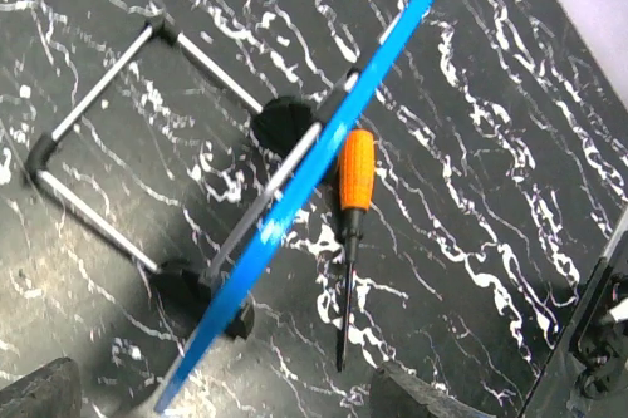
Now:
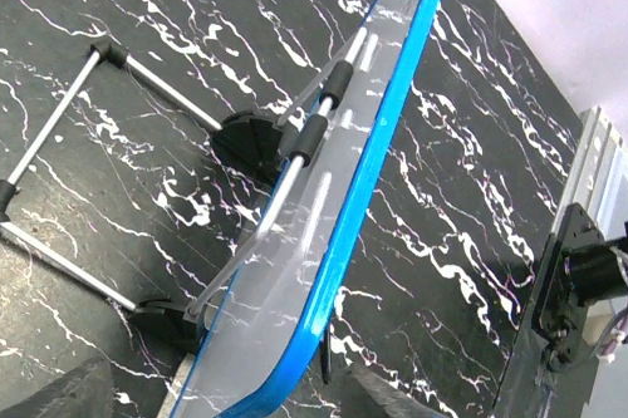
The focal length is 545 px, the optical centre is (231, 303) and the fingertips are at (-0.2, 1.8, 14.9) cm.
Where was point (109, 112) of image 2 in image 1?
[156, 84]
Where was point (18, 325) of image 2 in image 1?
[44, 269]
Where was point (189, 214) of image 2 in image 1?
[221, 189]
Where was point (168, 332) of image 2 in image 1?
[185, 295]
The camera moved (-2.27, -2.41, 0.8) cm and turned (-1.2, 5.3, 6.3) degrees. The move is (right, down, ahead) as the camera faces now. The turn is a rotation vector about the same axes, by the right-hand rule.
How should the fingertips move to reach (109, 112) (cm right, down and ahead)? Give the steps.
Same point in image 1: (156, 84)
Lens distortion: small
With the camera's turn undone = (156, 84) rotated by (1.2, -5.3, -6.3) degrees = (78, 79)
Parallax in y = 79 − 112 = -33 px
Pixels from centre = 79 − 303 = -224 px
Depth = (focal length × move down − pixels from centre × move ahead) / parallax = (545 × (-2.41) − (-224) × 0.8) / (-33) = (-1313.45 − (-179.2)) / (-33) = -1134.25 / (-33) = 34.4 cm
Right of the camera = (x − centre x) × depth / focal length = (109 − 231) × 34.4 / 545 = -7.7 cm
Down from the camera = (y − centre y) × depth / focal length = (112 − 303) × 34.4 / 545 = -12.1 cm
From the fingertips = (right, down, depth) − fingertips = (-7.7, -12.1, 34.4) − (-0.2, 1.8, 14.9) = (-7.5, -13.9, 19.5) cm
If I closed now, would that point be between the fingertips? no
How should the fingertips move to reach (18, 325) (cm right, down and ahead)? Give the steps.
Same point in image 1: (44, 269)
Lens distortion: small
With the camera's turn undone = (44, 269) rotated by (1.2, -5.3, -6.3) degrees = (-18, 280)
Parallax in y = 280 − 325 = -45 px
Pixels from centre = 280 − 303 = -23 px
Depth = (focal length × move down − pixels from centre × move ahead) / parallax = (545 × (-2.41) − (-23) × 0.8) / (-45) = (-1313.45 − (-18.4)) / (-45) = -1295.05 / (-45) = 28.8 cm
Right of the camera = (x − centre x) × depth / focal length = (18 − 231) × 28.8 / 545 = -11.3 cm
Down from the camera = (y − centre y) × depth / focal length = (325 − 303) × 28.8 / 545 = 1.2 cm
From the fingertips = (right, down, depth) − fingertips = (-11.3, 1.2, 28.8) − (-0.2, 1.8, 14.9) = (-11.1, -0.6, 13.9) cm
If I closed now, would that point be between the fingertips? no
